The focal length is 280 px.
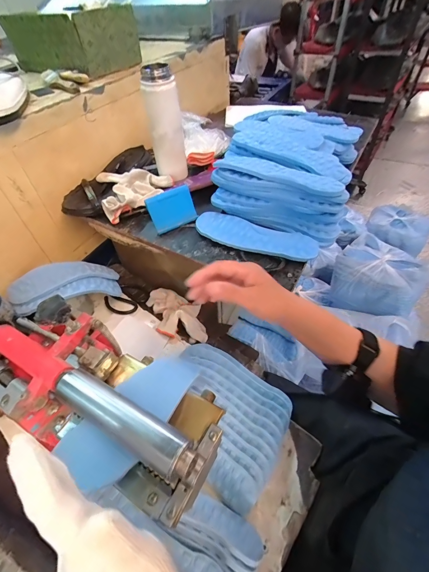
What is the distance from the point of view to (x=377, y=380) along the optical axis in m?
0.35

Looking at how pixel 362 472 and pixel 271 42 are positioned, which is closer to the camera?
pixel 362 472

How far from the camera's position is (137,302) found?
697 mm

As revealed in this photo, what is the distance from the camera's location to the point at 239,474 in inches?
16.60

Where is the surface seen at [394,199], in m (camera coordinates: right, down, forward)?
(1.426, -0.684, 2.186)

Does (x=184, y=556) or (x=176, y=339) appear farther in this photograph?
(x=176, y=339)

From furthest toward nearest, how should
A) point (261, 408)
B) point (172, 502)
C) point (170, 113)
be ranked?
point (170, 113), point (261, 408), point (172, 502)

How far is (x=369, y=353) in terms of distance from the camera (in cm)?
35.5

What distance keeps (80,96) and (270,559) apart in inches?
35.78

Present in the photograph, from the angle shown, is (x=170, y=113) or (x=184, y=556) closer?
(x=184, y=556)

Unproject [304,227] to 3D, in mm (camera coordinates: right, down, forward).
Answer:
(179, -117, 550)

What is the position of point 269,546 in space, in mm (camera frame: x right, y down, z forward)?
(80, 375, 397)

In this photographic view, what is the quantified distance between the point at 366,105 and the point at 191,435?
7.869 ft

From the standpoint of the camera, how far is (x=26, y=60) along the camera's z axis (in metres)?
0.76

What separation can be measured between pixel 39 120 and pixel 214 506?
75.5cm

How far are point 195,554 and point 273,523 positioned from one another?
0.445 feet

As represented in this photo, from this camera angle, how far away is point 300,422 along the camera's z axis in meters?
0.52

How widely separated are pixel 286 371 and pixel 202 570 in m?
0.55

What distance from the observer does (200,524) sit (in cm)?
36.9

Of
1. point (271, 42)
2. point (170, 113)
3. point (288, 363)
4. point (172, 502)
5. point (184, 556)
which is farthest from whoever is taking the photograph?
point (271, 42)

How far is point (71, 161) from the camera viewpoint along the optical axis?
2.099 ft

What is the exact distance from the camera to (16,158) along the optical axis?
0.54 m

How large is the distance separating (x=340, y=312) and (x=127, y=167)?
827 mm
